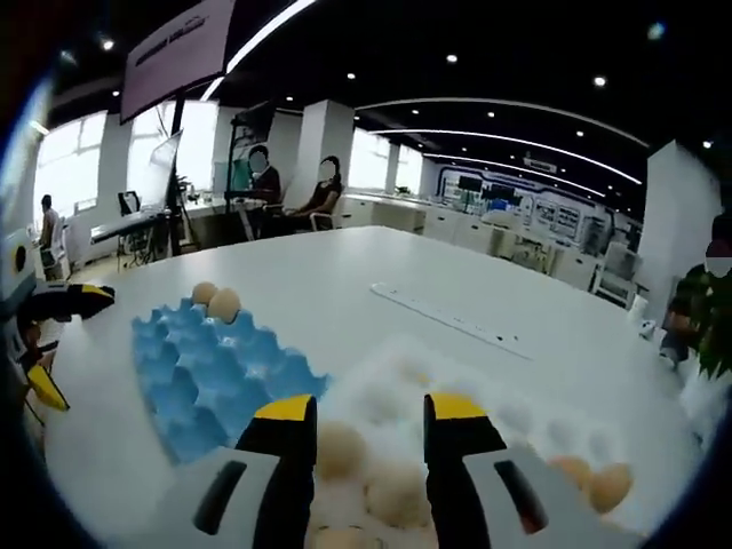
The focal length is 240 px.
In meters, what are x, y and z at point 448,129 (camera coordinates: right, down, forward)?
(1.853, -3.626, 4.618)

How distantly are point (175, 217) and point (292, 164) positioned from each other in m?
4.934

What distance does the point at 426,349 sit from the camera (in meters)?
0.242

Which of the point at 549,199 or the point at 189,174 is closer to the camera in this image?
the point at 189,174

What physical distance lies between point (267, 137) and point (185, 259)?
134.0cm

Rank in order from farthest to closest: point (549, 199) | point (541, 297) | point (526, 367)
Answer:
point (549, 199) > point (541, 297) > point (526, 367)

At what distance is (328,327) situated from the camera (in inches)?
12.39

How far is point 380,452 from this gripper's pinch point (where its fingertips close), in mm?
50

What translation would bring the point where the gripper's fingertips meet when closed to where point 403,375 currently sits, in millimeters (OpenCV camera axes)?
(18, 26, 74)

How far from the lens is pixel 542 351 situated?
0.297 meters

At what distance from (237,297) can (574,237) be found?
7861mm

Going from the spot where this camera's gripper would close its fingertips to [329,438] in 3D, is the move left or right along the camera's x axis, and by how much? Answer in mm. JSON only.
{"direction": "left", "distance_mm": 37}

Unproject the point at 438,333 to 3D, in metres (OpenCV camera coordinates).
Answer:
(0.098, 0.071, 0.331)

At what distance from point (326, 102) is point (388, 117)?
1.810 m

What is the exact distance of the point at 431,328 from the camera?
341 millimetres

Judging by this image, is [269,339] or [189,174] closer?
[269,339]

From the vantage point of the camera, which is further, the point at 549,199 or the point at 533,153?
the point at 549,199

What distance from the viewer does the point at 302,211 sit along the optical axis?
2387mm

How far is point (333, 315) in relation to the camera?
347 mm

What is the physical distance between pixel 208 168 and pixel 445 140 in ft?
19.039

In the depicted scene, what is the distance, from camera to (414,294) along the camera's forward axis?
44.9 cm

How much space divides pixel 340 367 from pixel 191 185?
3.492 meters

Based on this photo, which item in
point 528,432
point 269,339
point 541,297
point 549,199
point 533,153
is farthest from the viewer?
point 549,199

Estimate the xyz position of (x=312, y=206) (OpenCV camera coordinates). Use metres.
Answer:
(-0.603, -0.816, 2.403)

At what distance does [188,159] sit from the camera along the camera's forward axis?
115.67 inches

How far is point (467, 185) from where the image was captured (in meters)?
5.276

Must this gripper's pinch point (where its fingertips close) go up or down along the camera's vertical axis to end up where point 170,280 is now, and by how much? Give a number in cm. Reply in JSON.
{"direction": "up", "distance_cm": 6.2}
